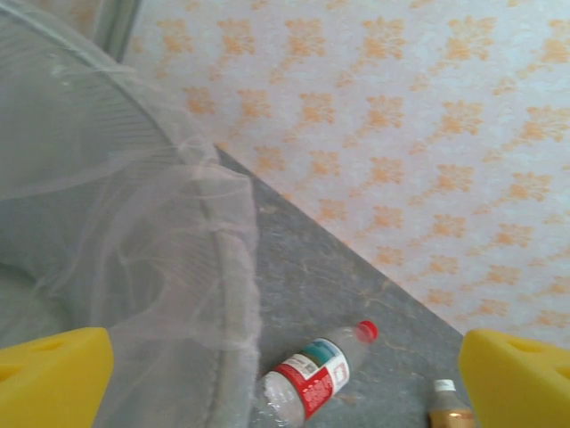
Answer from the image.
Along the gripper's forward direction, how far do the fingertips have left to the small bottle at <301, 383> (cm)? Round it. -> 21
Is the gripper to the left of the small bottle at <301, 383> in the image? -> Yes.
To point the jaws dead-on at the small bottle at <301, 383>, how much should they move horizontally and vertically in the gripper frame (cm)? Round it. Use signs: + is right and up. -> (2, -27)
